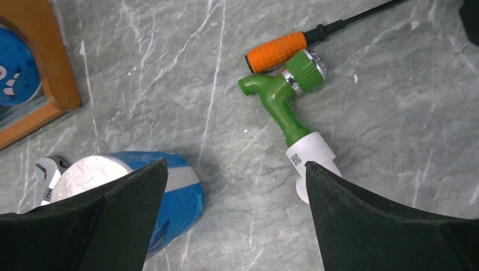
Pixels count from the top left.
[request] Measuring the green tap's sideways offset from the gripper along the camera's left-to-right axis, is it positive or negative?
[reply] positive
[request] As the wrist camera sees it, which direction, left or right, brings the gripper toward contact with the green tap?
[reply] right
